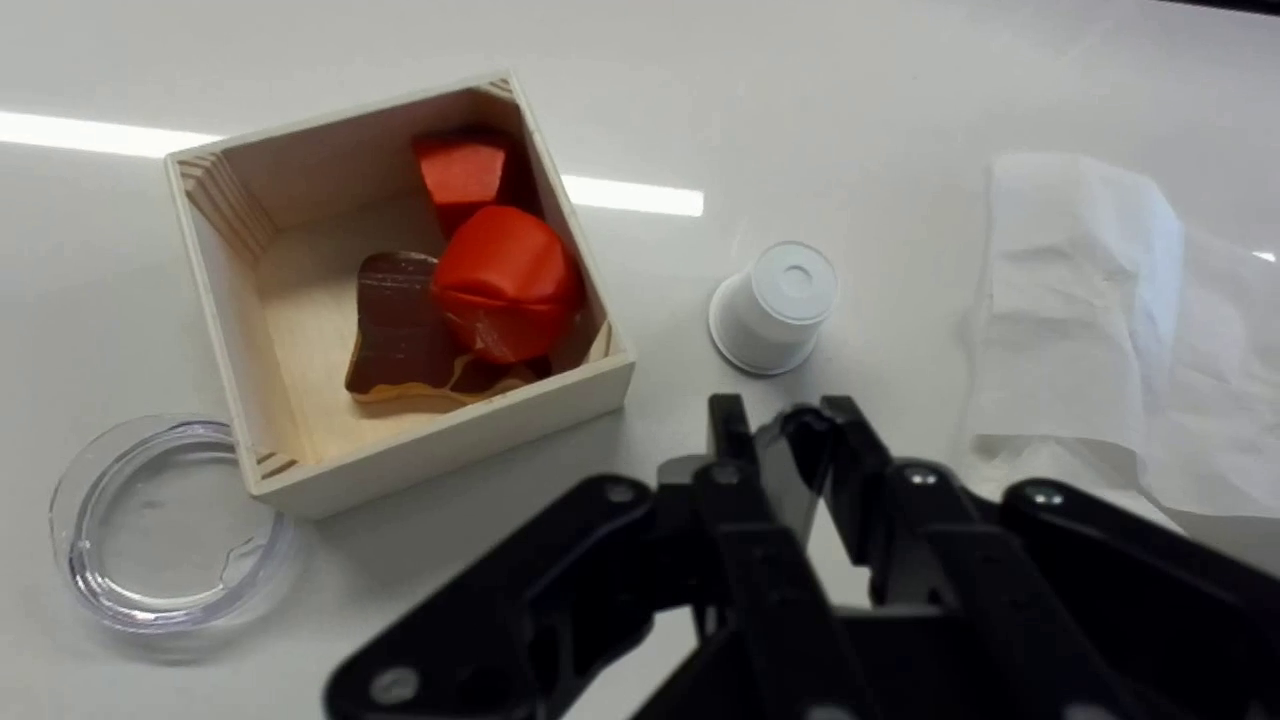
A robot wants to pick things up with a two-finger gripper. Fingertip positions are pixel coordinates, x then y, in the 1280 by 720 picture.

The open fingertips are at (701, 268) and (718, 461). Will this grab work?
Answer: No

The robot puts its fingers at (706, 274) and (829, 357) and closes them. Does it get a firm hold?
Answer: Yes

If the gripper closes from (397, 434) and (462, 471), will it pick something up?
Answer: No

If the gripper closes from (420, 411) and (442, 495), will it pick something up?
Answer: Yes

